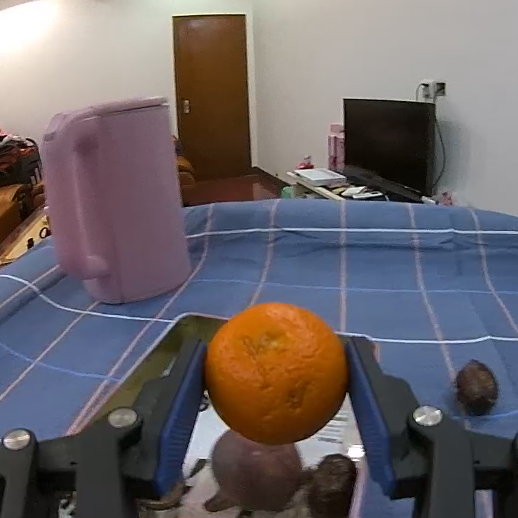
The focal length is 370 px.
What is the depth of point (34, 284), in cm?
36.4
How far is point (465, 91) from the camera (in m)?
1.382
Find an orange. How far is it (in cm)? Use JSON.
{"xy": [277, 372], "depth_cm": 9.8}
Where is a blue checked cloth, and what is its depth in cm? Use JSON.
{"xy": [406, 276], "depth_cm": 40.2}
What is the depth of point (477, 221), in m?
0.424
